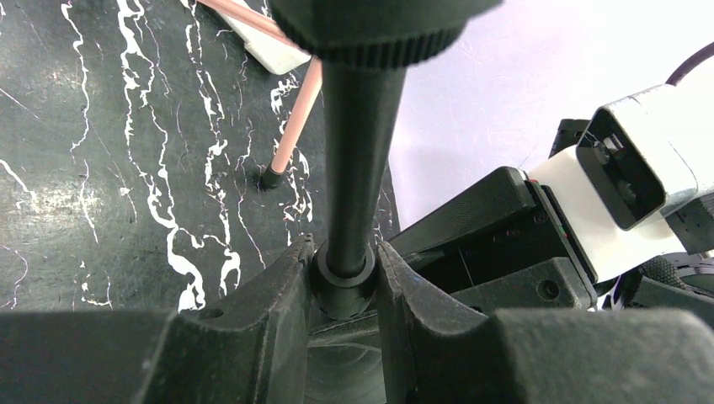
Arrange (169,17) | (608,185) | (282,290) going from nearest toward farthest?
(282,290)
(608,185)
(169,17)

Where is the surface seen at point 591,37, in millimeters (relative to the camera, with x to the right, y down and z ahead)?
(309, -215, 461)

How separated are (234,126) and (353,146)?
11.90 inches

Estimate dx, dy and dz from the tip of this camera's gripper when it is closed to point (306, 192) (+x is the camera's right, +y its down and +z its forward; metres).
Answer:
(-0.047, -0.033, 0.263)

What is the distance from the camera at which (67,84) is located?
0.23 metres

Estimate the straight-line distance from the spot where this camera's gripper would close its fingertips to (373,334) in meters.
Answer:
0.05

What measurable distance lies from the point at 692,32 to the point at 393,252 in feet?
1.68

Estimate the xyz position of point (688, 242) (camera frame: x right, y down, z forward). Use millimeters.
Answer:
(123, 14, 131)

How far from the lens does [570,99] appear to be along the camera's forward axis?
0.47 m

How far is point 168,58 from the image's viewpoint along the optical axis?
294mm

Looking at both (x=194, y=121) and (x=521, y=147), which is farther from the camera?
(x=521, y=147)

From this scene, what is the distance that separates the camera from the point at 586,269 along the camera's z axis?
15.5 cm

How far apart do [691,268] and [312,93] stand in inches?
9.93

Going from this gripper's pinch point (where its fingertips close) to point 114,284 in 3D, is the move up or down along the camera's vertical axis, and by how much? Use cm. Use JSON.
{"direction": "down", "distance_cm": 3.4}

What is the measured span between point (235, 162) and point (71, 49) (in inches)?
5.50

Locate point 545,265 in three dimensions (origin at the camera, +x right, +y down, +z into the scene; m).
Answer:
(0.079, 0.024, 0.147)

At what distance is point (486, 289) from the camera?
0.519 ft

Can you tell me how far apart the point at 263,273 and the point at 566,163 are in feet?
0.47

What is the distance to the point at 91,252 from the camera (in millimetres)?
226

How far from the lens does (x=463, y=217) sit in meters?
0.17

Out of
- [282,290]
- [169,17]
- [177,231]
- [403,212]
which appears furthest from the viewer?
[403,212]

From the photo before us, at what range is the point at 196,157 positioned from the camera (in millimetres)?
300

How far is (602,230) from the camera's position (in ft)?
0.50

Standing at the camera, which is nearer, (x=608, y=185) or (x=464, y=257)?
(x=608, y=185)

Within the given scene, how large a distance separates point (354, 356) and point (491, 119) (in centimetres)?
43.7

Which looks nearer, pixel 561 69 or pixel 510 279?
pixel 510 279

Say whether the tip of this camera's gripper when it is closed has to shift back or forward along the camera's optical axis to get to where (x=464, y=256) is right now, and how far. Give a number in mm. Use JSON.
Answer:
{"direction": "forward", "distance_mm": 34}
